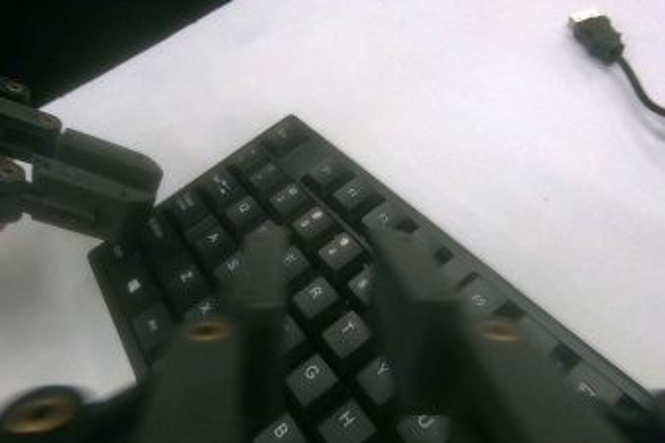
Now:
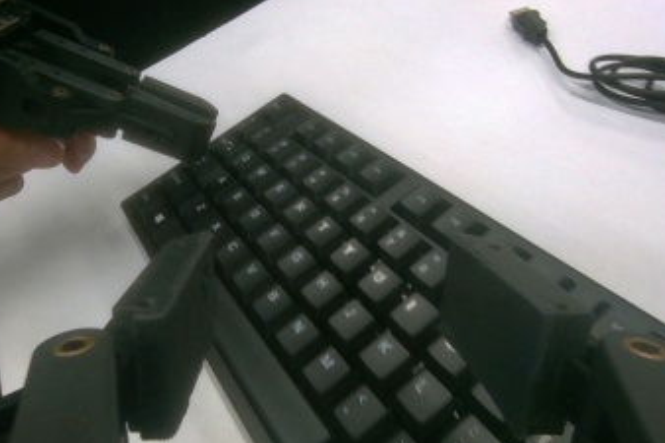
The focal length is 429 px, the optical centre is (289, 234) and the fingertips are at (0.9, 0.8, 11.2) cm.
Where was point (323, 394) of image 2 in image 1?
out of view
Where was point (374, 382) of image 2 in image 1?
out of view
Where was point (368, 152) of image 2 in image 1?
[403, 214]
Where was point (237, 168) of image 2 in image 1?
[232, 221]
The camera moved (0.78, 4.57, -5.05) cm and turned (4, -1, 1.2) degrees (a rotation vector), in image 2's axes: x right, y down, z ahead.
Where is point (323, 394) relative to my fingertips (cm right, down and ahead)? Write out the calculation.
Match in image 1: out of view, so can't triangulate
Estimated depth ≈ 14.9 cm
Right of the camera = (x − centre x) × depth / focal length = (323 − 289) × 14.9 / 429 = 1.2 cm
Down from the camera = (y − centre y) × depth / focal length = (394 − 234) × 14.9 / 429 = 5.6 cm
From the fingertips = (right, down, depth) − fingertips = (1.2, 5.6, 14.9) − (0.9, 0.8, 11.2) = (0.3, 4.8, 3.7) cm
Between the fingers? no
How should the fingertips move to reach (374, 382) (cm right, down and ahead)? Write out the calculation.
Match in image 1: out of view, so can't triangulate
Estimated depth ≈ 14.8 cm
Right of the camera = (x − centre x) × depth / focal length = (374 − 289) × 14.8 / 429 = 2.9 cm
Down from the camera = (y − centre y) × depth / focal length = (382 − 234) × 14.8 / 429 = 5.1 cm
From the fingertips = (right, down, depth) − fingertips = (2.9, 5.1, 14.8) − (0.9, 0.8, 11.2) = (2.0, 4.3, 3.6) cm
Between the fingers? no
